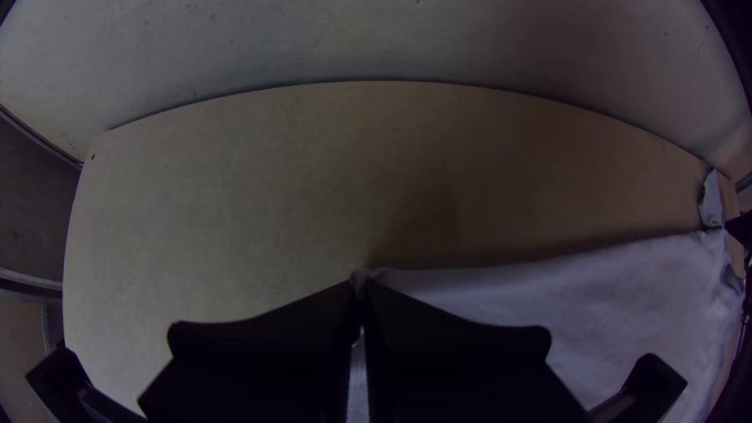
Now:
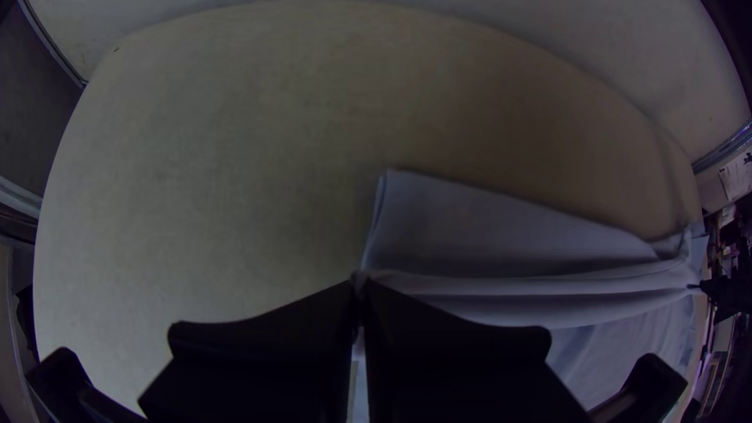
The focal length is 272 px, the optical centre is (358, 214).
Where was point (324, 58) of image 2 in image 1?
[329, 227]
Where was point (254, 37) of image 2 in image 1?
[229, 177]
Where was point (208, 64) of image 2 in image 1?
[181, 225]
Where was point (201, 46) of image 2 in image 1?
[169, 185]
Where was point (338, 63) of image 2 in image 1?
[351, 237]
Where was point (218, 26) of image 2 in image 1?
[186, 144]
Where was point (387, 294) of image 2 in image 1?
on the gripper
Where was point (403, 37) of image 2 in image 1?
[447, 159]
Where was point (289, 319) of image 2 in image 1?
on the gripper
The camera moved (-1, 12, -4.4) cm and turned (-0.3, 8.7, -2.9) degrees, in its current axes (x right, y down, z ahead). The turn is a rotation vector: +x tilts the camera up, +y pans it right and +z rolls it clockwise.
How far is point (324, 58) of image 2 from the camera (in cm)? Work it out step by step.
In image 1: (329, 227)
Lens distortion: too large to triangulate
Depth by eye ≈ 17.5 cm
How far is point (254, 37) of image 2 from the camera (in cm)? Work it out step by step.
In image 1: (229, 177)
Lens distortion: too large to triangulate
Depth by eye ≈ 17.7 cm
